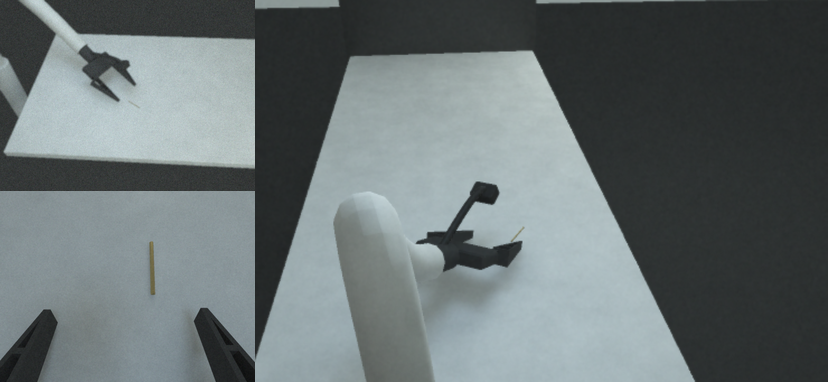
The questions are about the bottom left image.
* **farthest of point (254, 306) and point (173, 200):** point (173, 200)
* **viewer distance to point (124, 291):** 13cm
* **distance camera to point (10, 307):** 12cm
